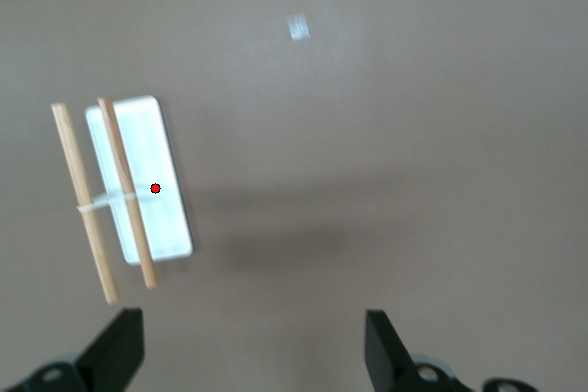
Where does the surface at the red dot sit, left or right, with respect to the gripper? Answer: left
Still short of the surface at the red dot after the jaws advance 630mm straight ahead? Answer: No
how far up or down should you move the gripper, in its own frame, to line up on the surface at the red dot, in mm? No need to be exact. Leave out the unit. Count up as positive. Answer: +6
